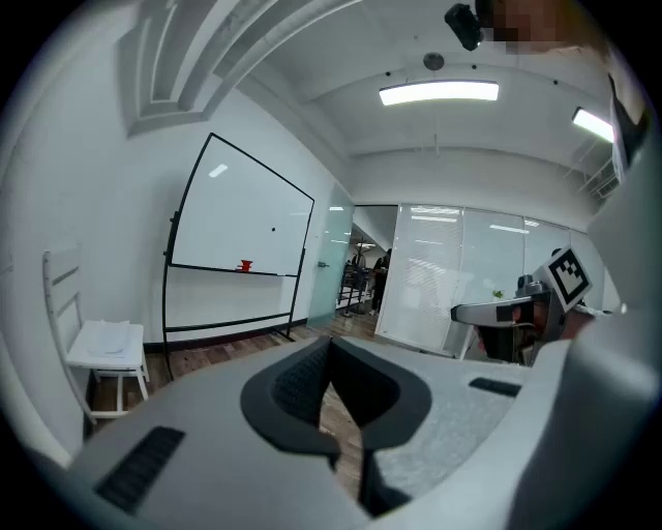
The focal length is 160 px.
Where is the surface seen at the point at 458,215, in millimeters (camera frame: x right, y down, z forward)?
(2125, -760, 2117)

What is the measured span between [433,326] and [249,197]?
2942mm

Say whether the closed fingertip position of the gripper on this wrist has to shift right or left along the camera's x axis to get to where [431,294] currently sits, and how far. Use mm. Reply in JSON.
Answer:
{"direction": "right", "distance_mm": 1611}

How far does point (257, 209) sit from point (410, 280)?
2.421 metres

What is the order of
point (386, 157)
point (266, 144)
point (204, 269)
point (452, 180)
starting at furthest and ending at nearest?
1. point (386, 157)
2. point (452, 180)
3. point (266, 144)
4. point (204, 269)

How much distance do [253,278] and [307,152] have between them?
1810mm

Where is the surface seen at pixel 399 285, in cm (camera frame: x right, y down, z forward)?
(117.1, 40.5, 251.3)

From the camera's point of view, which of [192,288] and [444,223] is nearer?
[192,288]

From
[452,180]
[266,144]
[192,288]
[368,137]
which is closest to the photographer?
[192,288]

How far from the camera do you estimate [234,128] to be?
3.446ft

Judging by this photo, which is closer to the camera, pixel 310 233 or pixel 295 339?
pixel 295 339

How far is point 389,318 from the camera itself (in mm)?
2516

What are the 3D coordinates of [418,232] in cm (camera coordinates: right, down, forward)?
(150.3, -50.0, 245.6)

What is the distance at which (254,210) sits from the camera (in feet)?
3.769

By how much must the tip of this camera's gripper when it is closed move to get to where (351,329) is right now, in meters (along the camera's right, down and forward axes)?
(0.345, 1.141, 2.475)

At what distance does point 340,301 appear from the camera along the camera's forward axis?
3.665 meters

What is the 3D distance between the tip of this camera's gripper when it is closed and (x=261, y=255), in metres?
1.314

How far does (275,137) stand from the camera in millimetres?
1441

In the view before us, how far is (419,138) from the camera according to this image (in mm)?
2122

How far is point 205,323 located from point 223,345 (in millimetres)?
325

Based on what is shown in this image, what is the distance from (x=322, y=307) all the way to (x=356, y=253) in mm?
1599

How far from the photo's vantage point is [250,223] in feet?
3.740

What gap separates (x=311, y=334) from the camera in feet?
6.856

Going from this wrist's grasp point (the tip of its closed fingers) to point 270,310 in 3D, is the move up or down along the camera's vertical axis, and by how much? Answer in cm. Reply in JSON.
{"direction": "down", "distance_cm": 54.6}

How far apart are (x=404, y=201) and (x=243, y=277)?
2828 mm

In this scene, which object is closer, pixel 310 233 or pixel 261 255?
pixel 261 255

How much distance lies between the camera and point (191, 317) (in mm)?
1044
